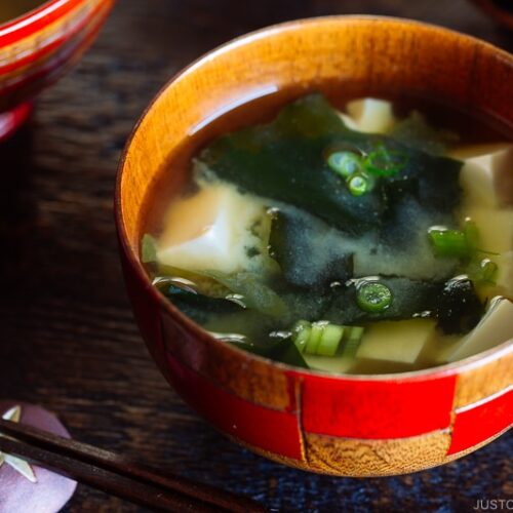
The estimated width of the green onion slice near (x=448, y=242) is 0.6 centimetres.
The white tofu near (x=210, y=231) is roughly 1.9 centimetres across.
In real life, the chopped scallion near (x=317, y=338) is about 1.0 centimetres long.
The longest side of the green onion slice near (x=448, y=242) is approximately 1.0 centimetres.
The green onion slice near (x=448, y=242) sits 33.5 centimetres from the camera.
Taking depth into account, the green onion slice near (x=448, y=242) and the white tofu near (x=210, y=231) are 5.4 centimetres apart.
